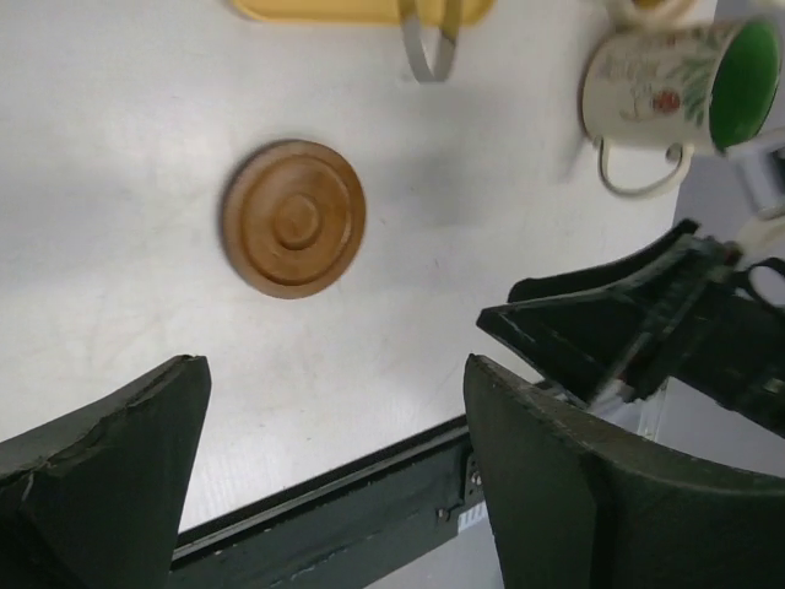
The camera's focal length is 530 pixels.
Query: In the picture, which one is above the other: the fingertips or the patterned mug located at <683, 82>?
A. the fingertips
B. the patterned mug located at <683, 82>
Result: B
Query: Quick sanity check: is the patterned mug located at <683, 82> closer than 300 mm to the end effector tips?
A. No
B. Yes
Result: A
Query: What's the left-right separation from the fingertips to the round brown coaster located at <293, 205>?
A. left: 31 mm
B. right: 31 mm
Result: A
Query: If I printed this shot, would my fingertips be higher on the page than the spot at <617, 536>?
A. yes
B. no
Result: A
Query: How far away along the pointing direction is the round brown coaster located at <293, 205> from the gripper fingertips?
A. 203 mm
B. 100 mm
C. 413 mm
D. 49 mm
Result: A
